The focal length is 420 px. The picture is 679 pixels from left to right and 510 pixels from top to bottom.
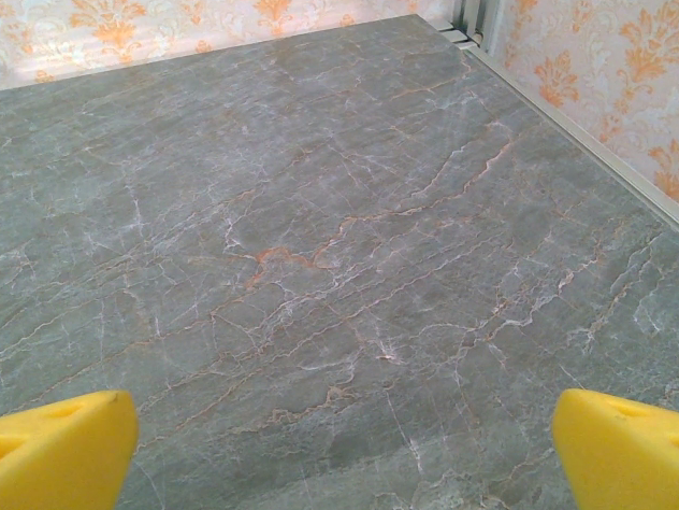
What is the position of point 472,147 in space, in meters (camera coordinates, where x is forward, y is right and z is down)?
(0.268, 0.085, -0.069)

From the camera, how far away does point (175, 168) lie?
0.887 feet

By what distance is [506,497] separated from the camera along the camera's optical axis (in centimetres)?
14.3

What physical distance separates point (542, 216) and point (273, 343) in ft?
0.52

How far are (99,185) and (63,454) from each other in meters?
0.23

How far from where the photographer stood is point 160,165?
274 mm

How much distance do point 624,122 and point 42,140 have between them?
434 millimetres

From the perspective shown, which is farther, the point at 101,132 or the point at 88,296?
the point at 101,132

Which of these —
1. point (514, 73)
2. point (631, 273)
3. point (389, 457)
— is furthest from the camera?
point (514, 73)

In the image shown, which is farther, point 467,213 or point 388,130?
point 388,130

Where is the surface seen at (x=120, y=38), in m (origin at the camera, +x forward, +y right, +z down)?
(0.368, -0.194, -0.192)

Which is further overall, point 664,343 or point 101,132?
point 101,132

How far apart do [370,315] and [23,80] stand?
0.38 meters

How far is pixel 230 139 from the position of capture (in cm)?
28.8

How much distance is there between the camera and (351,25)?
405 millimetres

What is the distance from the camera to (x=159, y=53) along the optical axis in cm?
38.3

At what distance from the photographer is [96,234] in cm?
23.5

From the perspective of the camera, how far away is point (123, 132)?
0.988 ft

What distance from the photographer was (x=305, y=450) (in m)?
0.16

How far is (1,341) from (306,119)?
0.22 metres

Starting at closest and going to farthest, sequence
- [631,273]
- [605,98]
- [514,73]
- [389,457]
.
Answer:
[389,457], [631,273], [605,98], [514,73]

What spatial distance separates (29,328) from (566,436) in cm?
22.2

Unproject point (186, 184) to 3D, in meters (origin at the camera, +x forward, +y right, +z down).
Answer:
(0.259, -0.095, -0.043)
